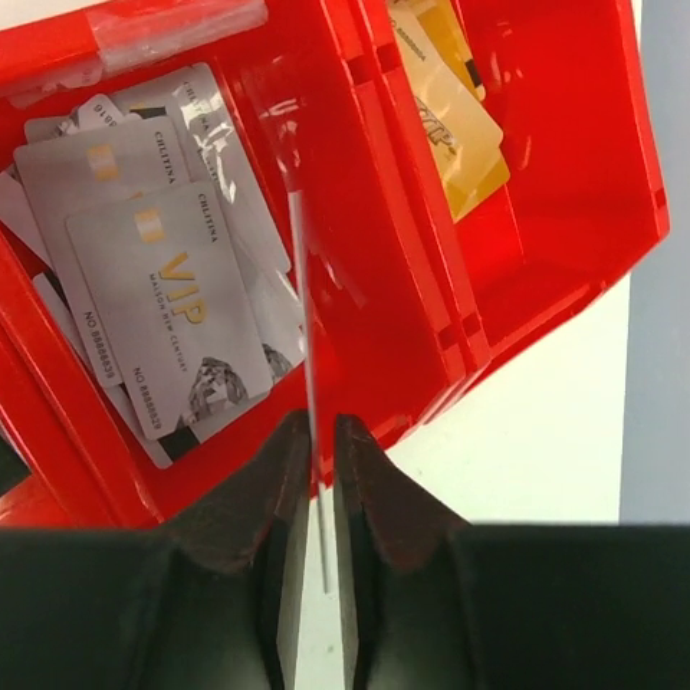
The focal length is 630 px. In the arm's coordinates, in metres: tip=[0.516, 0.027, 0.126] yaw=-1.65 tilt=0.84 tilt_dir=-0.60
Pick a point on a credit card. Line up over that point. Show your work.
Credit card: pixel (151, 240)
Going straight down, the gripper lands at: (190, 352)
Offset right in the image ~ -0.012 m
Offset up in the image ~ 0.042 m
Image right, in the arm's axes = (cos(yaw), sin(yaw)) = (cos(-1.65), sin(-1.65)) = (-0.079, -0.997)
Image up, in the arm's axes = (-sin(yaw), cos(yaw)) = (0.997, -0.079)
Move = offset right * image right + offset up * image up = -0.012 * (-0.079, -0.997) + 0.042 * (0.997, -0.079) = (0.043, 0.009) m
Goal = tip + move = (0.516, 0.027) + (0.043, 0.009) = (0.559, 0.036) m
Distance to move = sqrt(0.043**2 + 0.009**2) = 0.044 m
Already lined up (within 0.02 m)? 0.044 >= 0.02, so no
